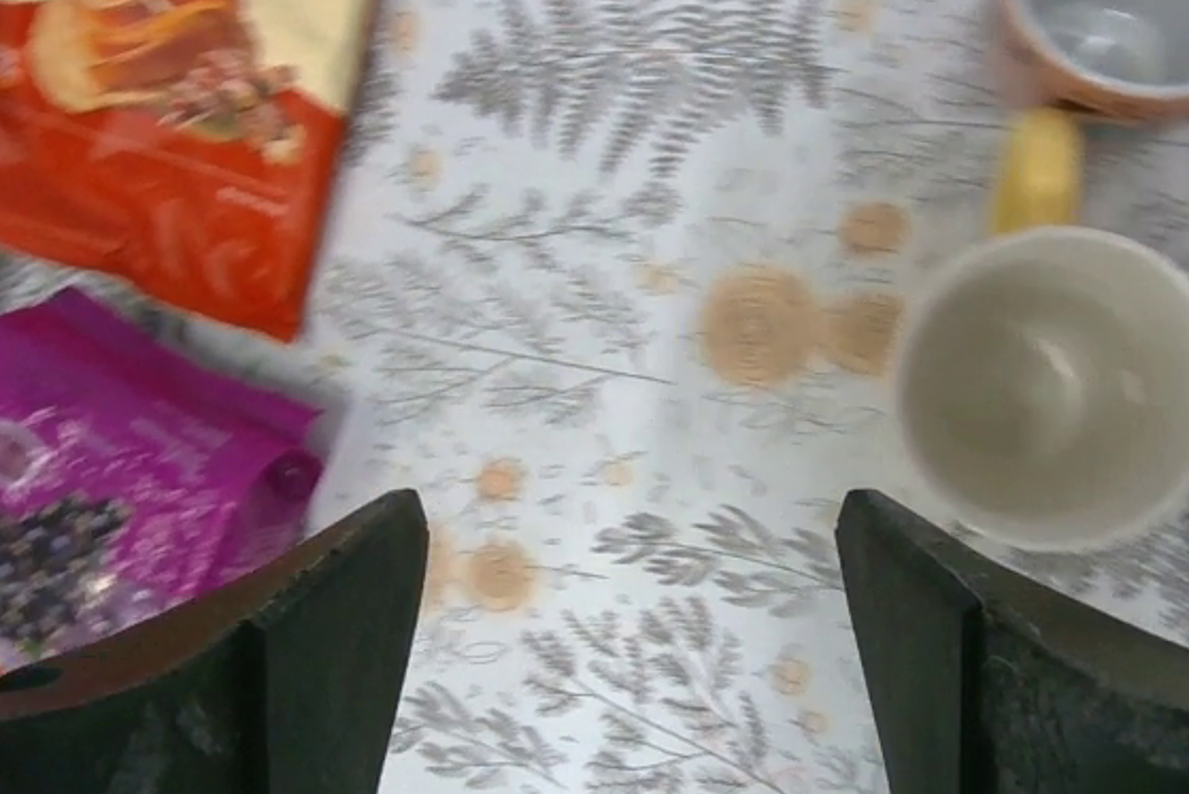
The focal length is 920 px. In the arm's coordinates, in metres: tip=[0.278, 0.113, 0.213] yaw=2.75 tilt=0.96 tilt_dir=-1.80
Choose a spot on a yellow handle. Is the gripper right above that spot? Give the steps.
Yellow handle: at (1036, 177)
Where the gripper would land: (763, 476)
Gap right in the image ≈ 0.081 m
Gap up in the image ≈ 0.078 m
Image right, in the arm's axes = (cos(yaw), sin(yaw)) = (cos(2.75), sin(2.75)) = (-0.924, 0.382)
Image up, in the arm's axes = (-sin(yaw), cos(yaw)) = (-0.382, -0.924)
Move = gap right × image right + gap up × image up = 0.081 × (-0.924, 0.382) + 0.078 × (-0.382, -0.924) = (-0.105, -0.041) m
Goal = tip + move = (0.278, 0.113) + (-0.105, -0.041) = (0.173, 0.072) m
Distance to move = √((-0.105)² + (-0.041)²) = 0.113 m
Lined up (within 0.02 m)? 0.113 ≥ 0.02, so no
